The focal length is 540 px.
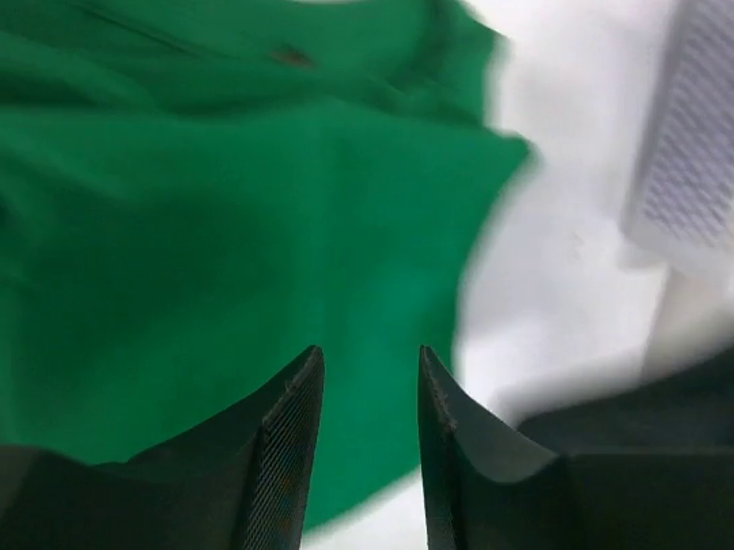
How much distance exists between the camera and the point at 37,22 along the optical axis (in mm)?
135

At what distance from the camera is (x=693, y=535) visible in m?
0.029

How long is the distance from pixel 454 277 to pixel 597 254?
0.722 ft

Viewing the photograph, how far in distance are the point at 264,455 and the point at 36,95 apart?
4.56 inches

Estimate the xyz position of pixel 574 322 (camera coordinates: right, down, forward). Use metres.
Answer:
(0.177, 0.041, 0.446)

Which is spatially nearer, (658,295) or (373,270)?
(373,270)

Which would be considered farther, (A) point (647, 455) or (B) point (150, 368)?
(B) point (150, 368)

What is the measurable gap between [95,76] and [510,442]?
0.139 meters

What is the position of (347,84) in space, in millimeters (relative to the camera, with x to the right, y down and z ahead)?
(-7, -72, 207)

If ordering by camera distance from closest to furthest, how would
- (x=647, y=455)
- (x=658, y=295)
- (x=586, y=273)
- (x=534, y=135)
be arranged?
(x=647, y=455) → (x=534, y=135) → (x=586, y=273) → (x=658, y=295)

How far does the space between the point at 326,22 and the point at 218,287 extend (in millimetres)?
101

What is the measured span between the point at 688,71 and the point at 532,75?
218 mm

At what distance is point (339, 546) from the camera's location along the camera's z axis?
0.291 m

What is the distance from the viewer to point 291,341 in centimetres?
21.4

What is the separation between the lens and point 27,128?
13.4 centimetres

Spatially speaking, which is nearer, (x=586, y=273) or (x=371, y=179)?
(x=371, y=179)

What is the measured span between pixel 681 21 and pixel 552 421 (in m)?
0.400

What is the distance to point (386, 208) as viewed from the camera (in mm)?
230

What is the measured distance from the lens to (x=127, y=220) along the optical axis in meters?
0.156

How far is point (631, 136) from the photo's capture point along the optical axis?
0.418 metres

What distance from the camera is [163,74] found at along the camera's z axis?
15.9cm

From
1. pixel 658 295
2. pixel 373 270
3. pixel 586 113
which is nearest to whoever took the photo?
pixel 373 270

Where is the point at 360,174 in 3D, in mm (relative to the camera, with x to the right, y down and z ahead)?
(-2, -40, 214)
